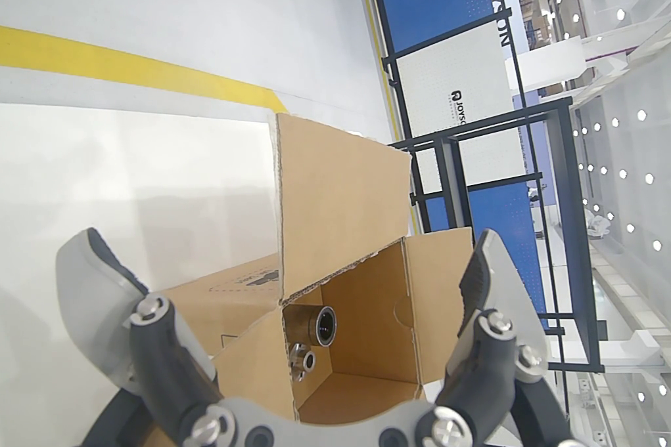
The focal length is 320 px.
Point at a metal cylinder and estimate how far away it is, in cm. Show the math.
Location: (309, 324)
Edge pixels: (308, 344), (311, 305)
Size in the image = √((311 − 308)² + (344 − 305)²) = 39 px
Physical size ≈ 4.8 cm
Depth = focal length × physical size ÷ size in the image = 320 × 4.8 ÷ 39 = 39.4 cm
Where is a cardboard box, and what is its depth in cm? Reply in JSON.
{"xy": [347, 252], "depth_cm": 27.5}
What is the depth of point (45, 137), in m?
0.23
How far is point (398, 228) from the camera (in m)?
0.40
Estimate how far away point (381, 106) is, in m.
2.78
